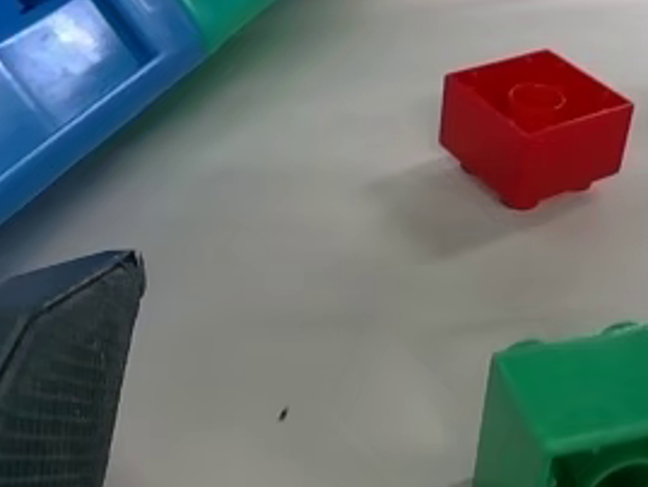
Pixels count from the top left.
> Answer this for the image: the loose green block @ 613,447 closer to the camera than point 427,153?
Yes
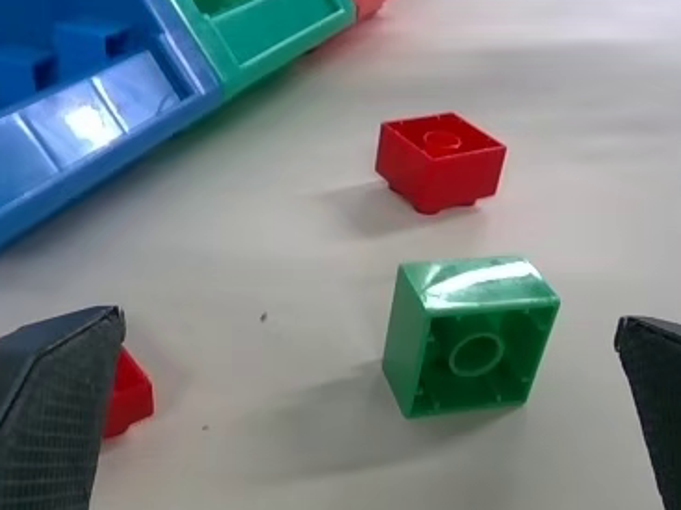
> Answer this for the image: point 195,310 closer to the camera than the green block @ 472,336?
No
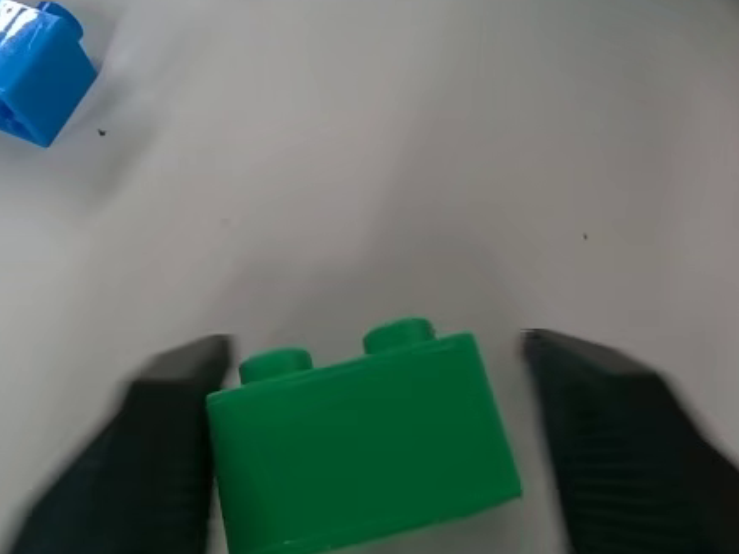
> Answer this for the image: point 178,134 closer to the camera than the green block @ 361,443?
No
